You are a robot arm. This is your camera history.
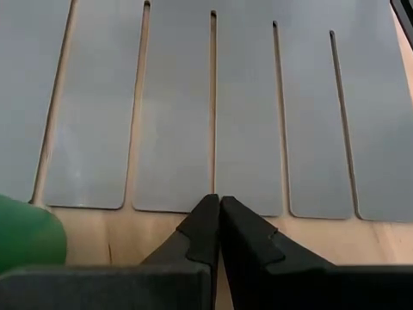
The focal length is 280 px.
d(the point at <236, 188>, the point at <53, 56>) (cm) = 9
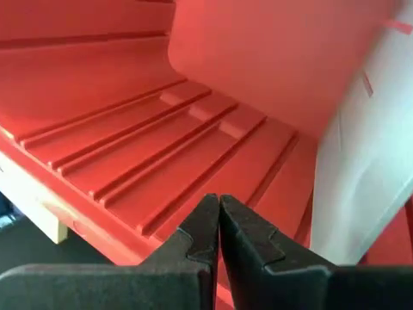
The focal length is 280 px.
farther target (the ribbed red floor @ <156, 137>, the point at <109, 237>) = ribbed red floor @ <156, 137>
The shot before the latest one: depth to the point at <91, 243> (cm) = 10
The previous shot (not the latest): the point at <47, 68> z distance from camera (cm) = 11
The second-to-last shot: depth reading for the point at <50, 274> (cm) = 3
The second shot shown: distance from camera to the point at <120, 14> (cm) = 23
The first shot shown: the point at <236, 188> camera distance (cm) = 11
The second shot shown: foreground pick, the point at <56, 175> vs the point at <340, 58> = point at <56, 175>
